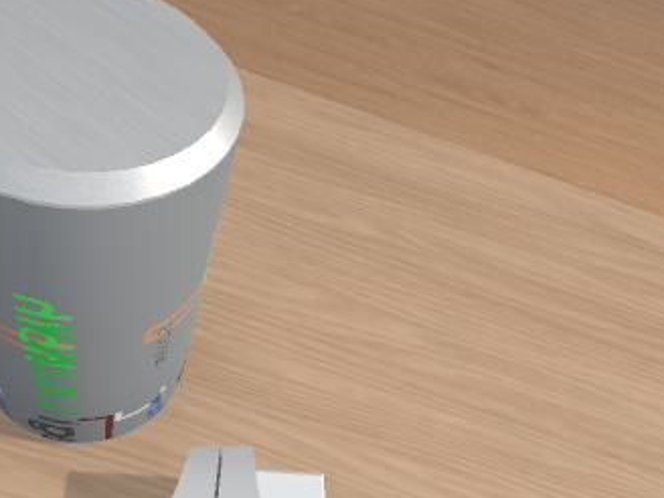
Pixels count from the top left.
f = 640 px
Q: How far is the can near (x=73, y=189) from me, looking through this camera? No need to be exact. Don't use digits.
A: Eleven centimetres
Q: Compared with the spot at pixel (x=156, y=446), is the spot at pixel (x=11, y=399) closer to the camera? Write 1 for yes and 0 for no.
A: 1
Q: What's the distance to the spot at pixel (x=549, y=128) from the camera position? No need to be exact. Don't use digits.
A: Two hundred centimetres
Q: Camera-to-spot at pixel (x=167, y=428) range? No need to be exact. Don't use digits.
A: Twenty-one centimetres
